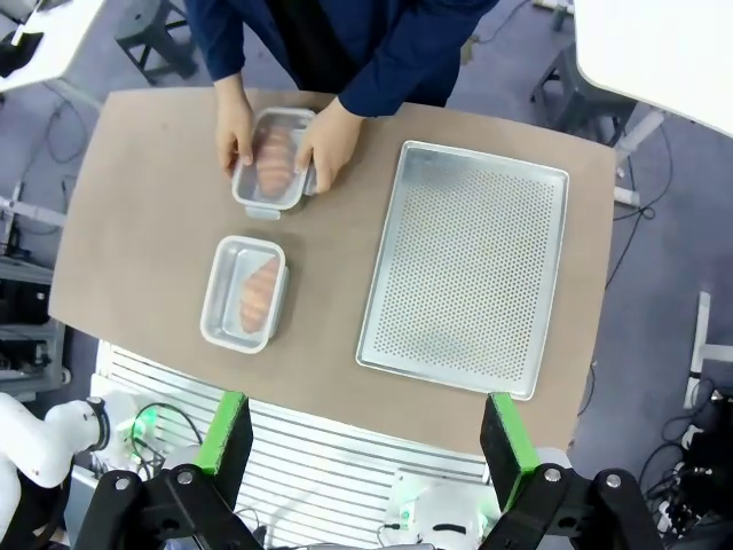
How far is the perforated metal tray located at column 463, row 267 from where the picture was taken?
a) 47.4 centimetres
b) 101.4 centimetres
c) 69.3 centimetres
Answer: c) 69.3 centimetres
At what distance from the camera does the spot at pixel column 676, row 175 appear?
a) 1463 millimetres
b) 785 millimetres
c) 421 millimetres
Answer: a) 1463 millimetres
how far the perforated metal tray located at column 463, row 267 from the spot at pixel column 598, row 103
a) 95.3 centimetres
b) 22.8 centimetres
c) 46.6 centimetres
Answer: a) 95.3 centimetres
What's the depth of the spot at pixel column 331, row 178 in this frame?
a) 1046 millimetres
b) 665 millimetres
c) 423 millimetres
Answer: b) 665 millimetres
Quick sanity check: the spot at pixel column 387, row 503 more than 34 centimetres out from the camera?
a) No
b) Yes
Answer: b) Yes
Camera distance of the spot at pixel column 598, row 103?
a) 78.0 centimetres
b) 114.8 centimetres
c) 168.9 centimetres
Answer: b) 114.8 centimetres
